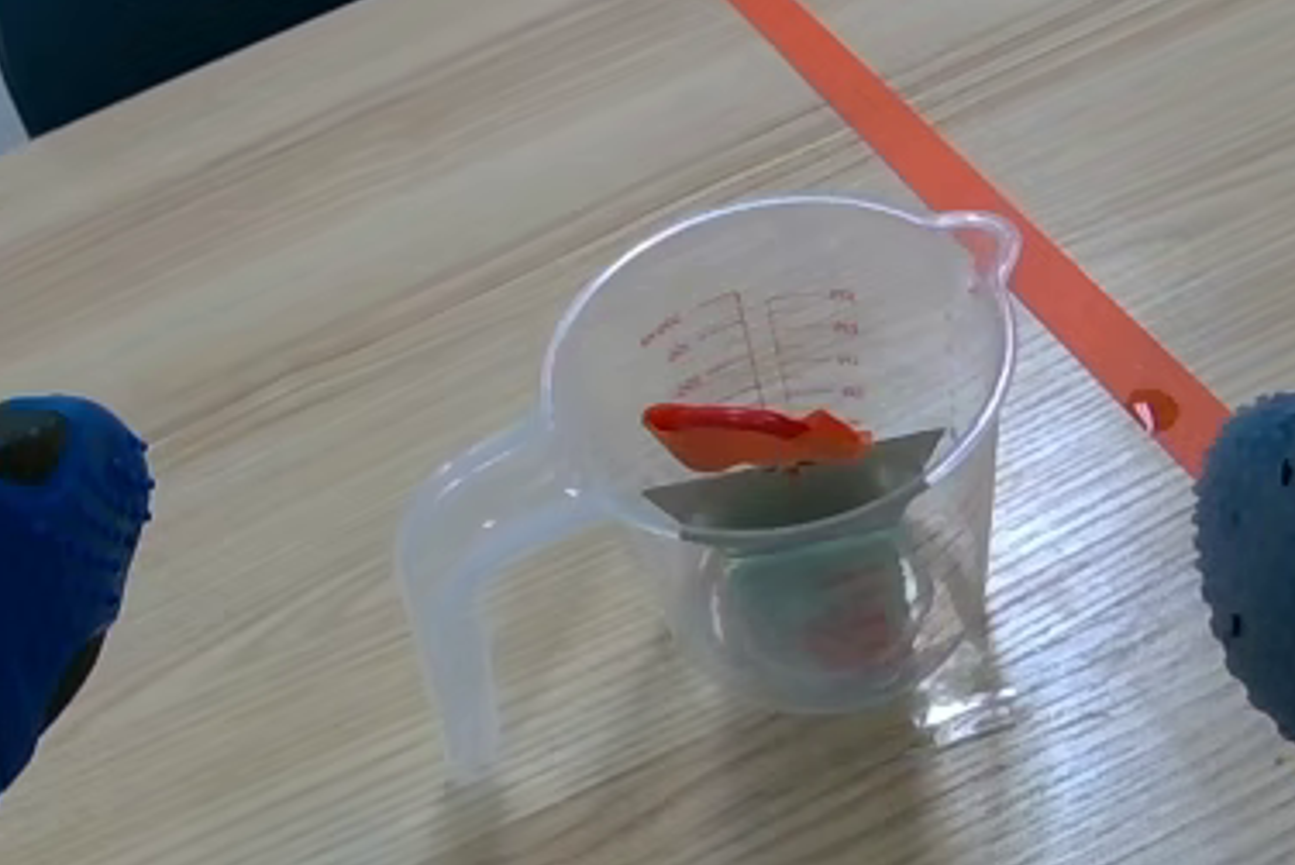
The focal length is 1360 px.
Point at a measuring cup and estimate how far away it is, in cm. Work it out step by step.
Position in the image: (817, 584)
Edge pixels: (403, 524), (997, 423)
Apparent size = √((997 - 403)² + (524 - 423)²) = 603 px
Actual size ≈ 11.7 cm
Depth = focal length · actual size / apparent size = 1360 · 11.7 / 603 = 26.4 cm
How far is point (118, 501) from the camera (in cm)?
10.8
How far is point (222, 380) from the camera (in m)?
0.441
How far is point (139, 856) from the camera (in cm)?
32.7
